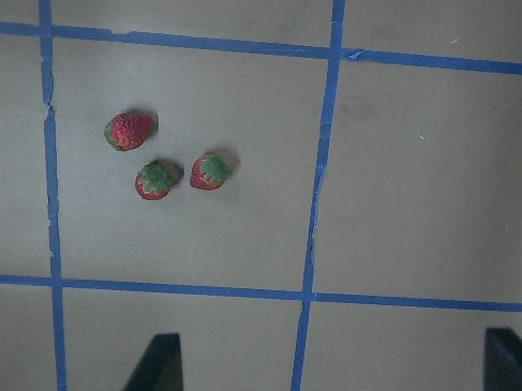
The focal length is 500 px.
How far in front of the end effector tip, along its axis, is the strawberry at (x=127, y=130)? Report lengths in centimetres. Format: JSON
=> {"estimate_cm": 25.7}
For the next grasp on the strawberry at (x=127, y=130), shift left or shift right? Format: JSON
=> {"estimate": "left"}
